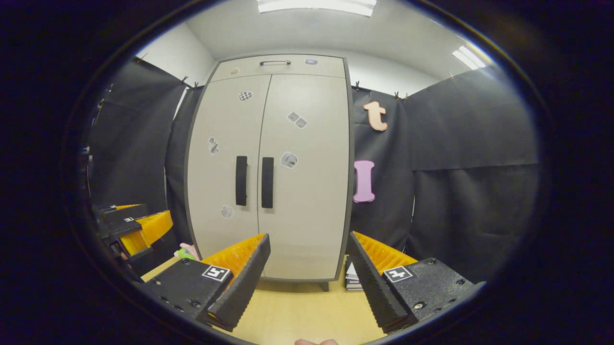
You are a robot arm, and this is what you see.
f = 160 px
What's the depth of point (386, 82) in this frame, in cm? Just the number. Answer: 95.3
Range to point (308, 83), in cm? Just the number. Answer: 40.5
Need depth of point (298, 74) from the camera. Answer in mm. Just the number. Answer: 401
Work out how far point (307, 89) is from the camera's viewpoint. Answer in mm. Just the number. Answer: 406
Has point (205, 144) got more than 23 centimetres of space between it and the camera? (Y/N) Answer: Y
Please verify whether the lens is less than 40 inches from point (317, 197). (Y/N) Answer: Y
